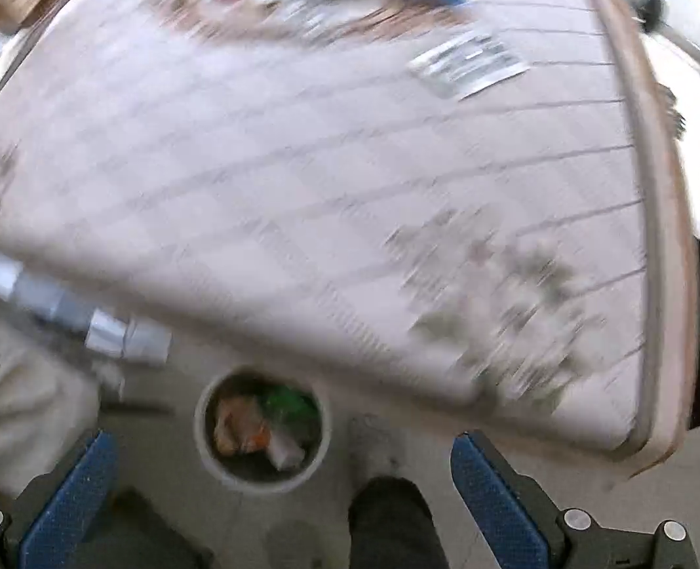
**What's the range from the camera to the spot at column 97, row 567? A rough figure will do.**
about 536 mm

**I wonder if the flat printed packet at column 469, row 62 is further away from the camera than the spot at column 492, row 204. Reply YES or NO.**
YES

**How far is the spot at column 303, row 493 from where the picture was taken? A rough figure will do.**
about 852 mm

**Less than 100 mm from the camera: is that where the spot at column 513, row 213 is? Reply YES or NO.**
NO

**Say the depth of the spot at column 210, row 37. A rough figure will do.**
about 366 mm

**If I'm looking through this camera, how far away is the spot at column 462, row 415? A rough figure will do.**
about 269 mm

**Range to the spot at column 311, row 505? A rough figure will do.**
about 842 mm

